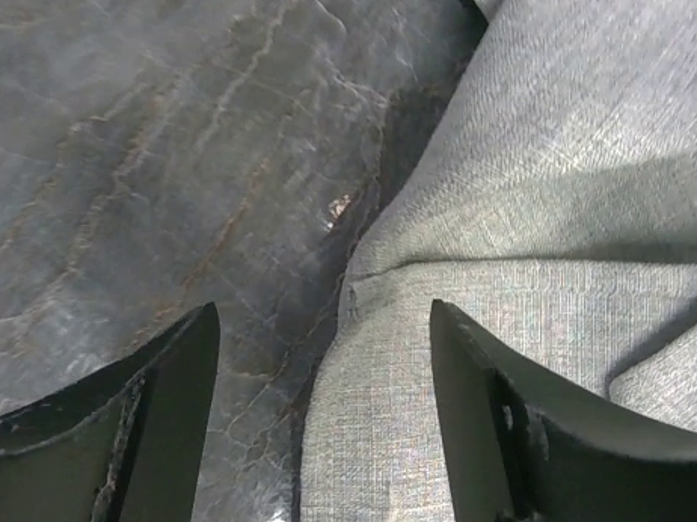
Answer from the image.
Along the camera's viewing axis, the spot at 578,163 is 0.138 meters out.
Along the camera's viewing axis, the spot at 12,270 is 0.154 meters out.
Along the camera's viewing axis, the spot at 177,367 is 0.108 meters out.
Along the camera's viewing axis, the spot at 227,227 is 0.166 meters out.
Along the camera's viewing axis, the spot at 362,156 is 0.175 meters out.
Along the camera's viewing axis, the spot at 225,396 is 0.169 meters out.
